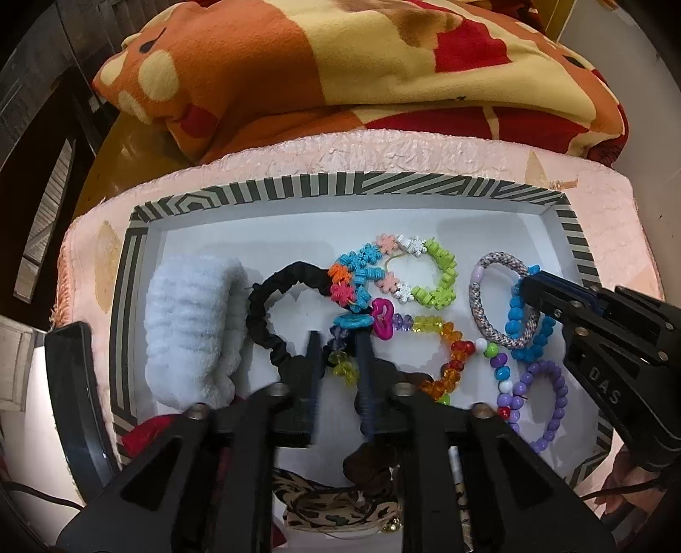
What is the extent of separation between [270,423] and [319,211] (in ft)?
0.420

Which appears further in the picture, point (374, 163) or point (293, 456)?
point (374, 163)

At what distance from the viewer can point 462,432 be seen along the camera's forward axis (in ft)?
0.205

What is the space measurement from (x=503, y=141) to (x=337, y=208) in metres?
0.186

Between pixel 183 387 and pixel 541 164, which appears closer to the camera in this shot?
pixel 183 387

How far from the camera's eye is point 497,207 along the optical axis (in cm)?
16.9

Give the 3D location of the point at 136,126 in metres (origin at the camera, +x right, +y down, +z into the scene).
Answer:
(-0.258, -0.196, 0.219)

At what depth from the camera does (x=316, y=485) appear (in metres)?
0.106

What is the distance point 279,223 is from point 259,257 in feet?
0.083

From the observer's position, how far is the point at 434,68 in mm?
136

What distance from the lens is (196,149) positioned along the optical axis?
0.517 ft

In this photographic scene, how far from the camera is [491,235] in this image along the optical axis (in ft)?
0.550

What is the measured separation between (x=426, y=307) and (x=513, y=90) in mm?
198

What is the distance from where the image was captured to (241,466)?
1.82 inches

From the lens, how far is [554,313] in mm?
109

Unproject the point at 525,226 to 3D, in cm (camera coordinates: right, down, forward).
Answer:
(15.4, -4.3, 17.3)

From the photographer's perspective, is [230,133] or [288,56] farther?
[230,133]

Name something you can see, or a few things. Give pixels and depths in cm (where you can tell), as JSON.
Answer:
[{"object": "blue round-bead bracelet", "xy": [517, 323]}, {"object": "purple bead bracelet", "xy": [553, 409]}, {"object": "pale pink textured cloth", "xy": [382, 151], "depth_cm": 15.4}, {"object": "black fabric scrunchie", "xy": [266, 308], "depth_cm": 14.5}, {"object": "fluffy white scrunchie", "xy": [187, 323], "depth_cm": 10.2}, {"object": "braided grey-pink cord bracelet", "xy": [477, 307]}]
